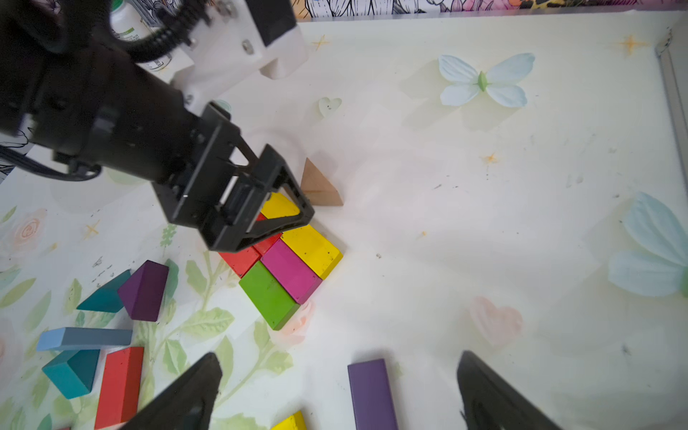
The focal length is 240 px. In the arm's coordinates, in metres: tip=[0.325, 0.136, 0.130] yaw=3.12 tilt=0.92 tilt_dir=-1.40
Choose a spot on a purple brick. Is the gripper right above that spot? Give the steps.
Purple brick: at (372, 395)
Where the gripper would land: (373, 352)
Error right in the picture ≈ -0.001 m
Error up in the picture ≈ -0.027 m
Picture right, in the arm's axes = (cos(yaw), sin(yaw)) = (cos(3.12), sin(3.12)) = (-1.000, 0.022)
Picture up, in the arm's axes = (-sin(yaw), cos(yaw)) = (-0.022, -1.000)
Move = error right * picture right + error up * picture up = -0.001 * (-1.000, 0.022) + (-0.027) * (-0.022, -1.000) = (0.002, 0.027) m
New position = tip + move = (0.325, 0.136) + (0.002, 0.027) = (0.327, 0.163) m
Length of the move = sqrt(0.002^2 + 0.027^2) = 0.027 m
Lined up (within 0.02 m)? 0.027 >= 0.02, so no
